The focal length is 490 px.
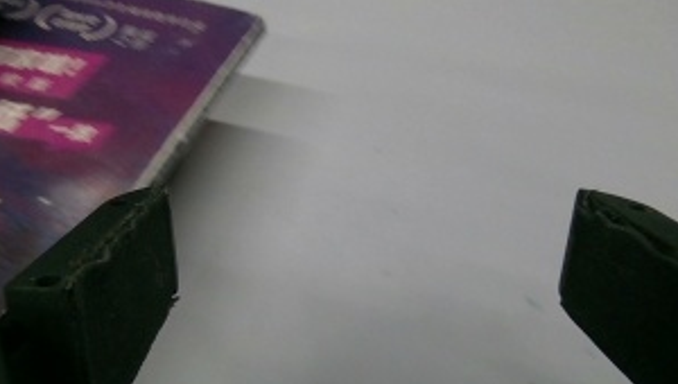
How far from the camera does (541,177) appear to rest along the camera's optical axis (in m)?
0.192

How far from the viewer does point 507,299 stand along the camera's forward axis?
0.158 m

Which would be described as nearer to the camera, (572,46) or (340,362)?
(340,362)

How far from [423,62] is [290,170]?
0.094 m

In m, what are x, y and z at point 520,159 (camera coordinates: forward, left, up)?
(0.198, -0.073, 0.013)

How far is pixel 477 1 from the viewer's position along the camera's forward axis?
0.278 m

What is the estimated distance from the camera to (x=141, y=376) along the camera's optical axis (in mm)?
140

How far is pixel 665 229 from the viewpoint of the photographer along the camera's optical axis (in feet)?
0.255

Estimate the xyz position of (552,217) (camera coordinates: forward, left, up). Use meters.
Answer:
(0.179, -0.077, -0.009)

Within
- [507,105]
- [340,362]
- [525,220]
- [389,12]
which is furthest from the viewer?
[389,12]

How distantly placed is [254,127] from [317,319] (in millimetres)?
93

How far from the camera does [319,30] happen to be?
0.258 m

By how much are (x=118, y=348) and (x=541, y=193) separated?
160 millimetres

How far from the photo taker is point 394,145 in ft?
0.666

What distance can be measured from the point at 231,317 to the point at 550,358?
9.7cm

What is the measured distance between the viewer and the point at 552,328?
0.151 meters

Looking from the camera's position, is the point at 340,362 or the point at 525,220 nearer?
the point at 340,362

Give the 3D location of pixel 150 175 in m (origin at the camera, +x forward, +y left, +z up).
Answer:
(0.134, 0.052, 0.005)

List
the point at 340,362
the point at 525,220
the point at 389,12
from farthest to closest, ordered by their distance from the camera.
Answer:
the point at 389,12, the point at 525,220, the point at 340,362

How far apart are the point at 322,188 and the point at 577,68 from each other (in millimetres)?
143

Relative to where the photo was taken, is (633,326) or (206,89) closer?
(633,326)

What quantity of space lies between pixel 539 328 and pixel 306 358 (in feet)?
0.235

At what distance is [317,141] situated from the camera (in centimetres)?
20.4
